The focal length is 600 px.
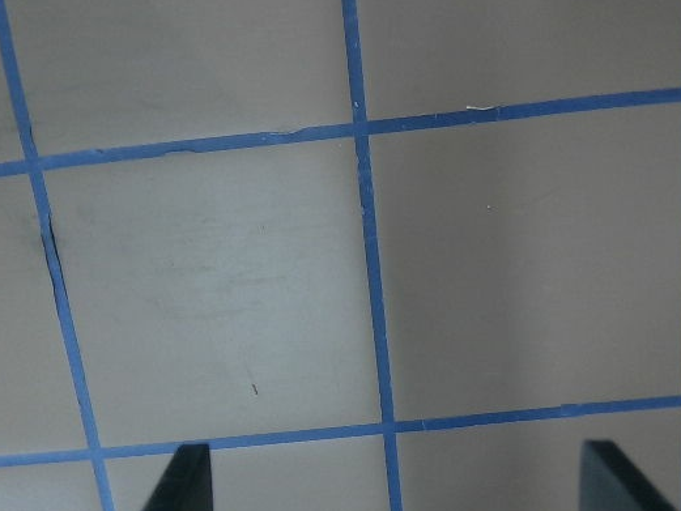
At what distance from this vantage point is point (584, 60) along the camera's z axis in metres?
0.414

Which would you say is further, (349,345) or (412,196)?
(349,345)

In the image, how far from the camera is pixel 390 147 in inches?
17.01

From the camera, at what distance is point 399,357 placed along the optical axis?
0.474 meters

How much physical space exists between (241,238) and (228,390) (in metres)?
0.125

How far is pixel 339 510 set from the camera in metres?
0.511

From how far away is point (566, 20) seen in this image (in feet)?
1.337

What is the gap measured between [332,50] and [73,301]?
27.2cm

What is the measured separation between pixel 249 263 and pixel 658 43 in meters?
0.330

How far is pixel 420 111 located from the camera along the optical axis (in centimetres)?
42.5

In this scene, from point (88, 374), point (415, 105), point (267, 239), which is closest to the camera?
point (415, 105)

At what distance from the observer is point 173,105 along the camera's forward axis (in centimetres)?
42.8

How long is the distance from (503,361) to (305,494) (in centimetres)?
19.7

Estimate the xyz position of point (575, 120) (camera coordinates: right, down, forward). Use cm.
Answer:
(16.7, -9.6, 42.5)

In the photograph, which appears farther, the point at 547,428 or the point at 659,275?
the point at 547,428

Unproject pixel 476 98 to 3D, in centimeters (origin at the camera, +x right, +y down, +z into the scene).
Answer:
(9.6, -11.1, 42.2)

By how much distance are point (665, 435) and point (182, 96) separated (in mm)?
458

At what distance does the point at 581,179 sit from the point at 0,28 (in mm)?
424

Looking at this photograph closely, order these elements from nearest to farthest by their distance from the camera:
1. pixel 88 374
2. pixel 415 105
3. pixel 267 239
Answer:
1. pixel 415 105
2. pixel 267 239
3. pixel 88 374

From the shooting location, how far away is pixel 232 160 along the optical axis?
1.434ft

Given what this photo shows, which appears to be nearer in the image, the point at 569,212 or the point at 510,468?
the point at 569,212

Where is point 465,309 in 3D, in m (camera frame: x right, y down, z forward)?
(0.096, 0.041, 0.463)

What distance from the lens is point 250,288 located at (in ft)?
1.515
